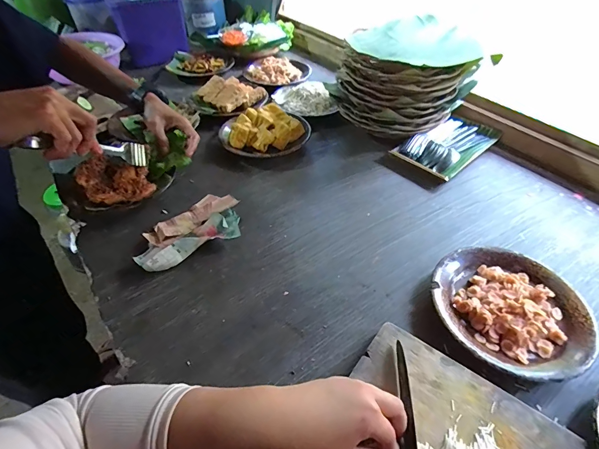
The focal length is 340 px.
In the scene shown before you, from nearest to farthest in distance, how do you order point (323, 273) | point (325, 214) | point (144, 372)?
1. point (144, 372)
2. point (323, 273)
3. point (325, 214)

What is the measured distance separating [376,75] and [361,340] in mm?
481

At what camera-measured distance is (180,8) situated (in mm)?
1024

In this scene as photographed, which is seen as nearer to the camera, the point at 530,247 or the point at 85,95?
the point at 530,247

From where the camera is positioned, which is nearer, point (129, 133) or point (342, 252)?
point (342, 252)

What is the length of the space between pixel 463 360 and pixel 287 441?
24.8 centimetres

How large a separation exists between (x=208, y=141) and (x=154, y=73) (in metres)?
0.47

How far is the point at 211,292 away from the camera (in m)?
0.47

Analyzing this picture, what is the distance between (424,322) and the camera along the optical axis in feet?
1.44

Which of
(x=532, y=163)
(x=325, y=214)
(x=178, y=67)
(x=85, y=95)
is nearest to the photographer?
(x=325, y=214)

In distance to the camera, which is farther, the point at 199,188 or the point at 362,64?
the point at 362,64

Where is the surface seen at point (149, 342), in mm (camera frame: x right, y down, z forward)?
(-182, 143, 413)

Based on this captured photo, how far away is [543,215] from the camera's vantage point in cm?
58.1

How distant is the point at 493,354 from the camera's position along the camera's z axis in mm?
392

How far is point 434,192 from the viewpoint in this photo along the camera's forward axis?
62.4 cm

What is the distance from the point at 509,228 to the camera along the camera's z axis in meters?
0.56

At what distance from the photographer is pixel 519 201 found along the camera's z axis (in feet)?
1.99

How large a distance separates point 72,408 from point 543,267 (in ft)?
1.89

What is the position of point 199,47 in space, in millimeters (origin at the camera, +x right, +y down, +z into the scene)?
(-315, -556, 1071)

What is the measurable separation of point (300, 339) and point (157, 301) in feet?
0.65

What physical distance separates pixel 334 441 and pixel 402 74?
1.929 ft

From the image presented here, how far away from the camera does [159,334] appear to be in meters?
0.42

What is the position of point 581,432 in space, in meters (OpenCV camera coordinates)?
(0.283, 0.209, 0.343)
